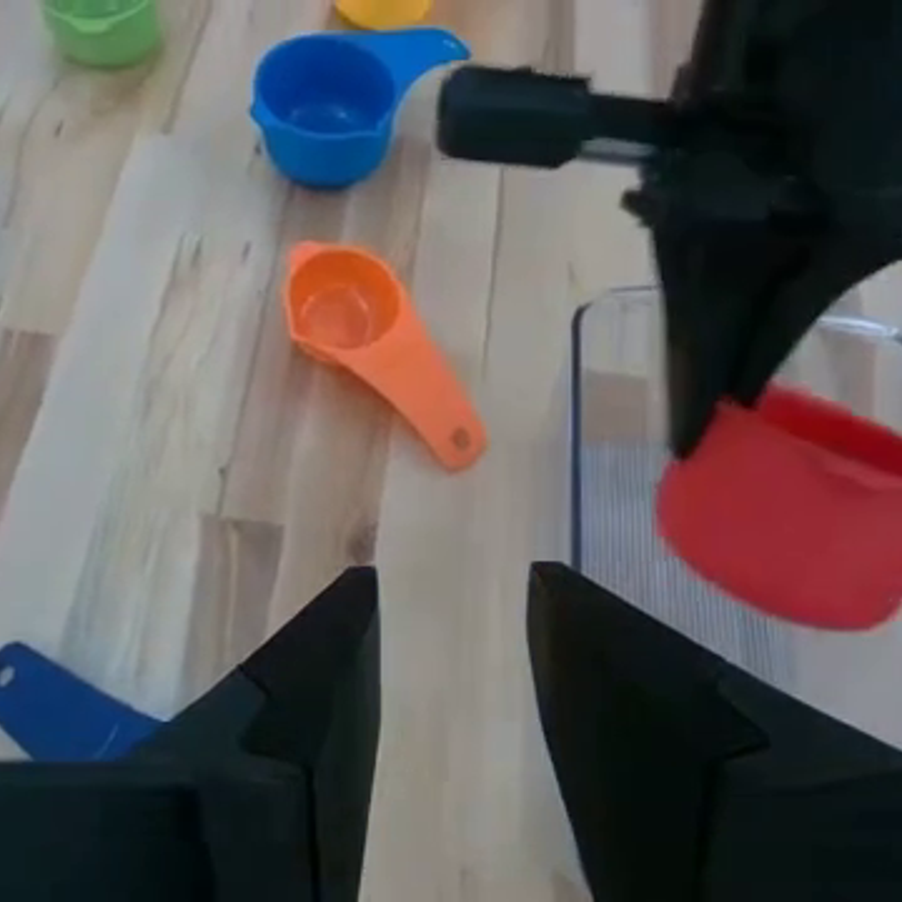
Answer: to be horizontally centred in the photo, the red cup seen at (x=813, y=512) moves left.
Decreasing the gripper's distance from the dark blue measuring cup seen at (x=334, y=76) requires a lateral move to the left.
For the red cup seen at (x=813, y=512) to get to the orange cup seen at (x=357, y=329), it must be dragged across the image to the left.
